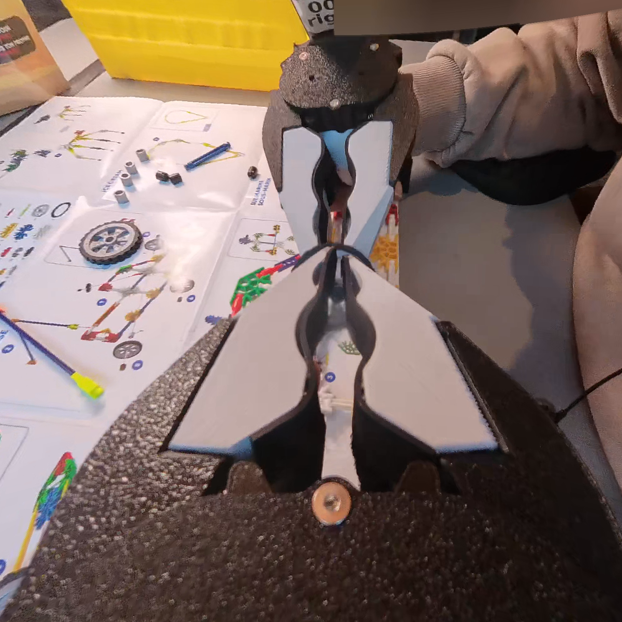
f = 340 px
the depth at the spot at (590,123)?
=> 0.267 meters, roughly.
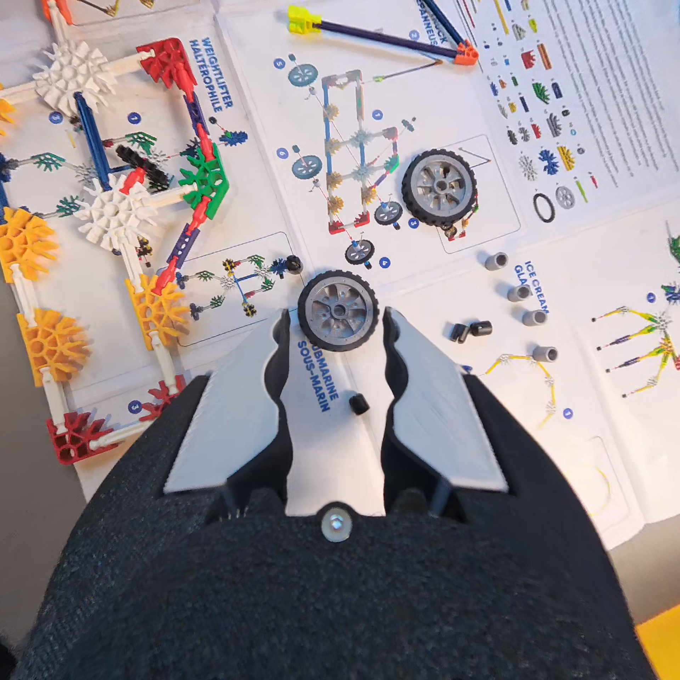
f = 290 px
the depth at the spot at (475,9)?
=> 0.187 meters, roughly.
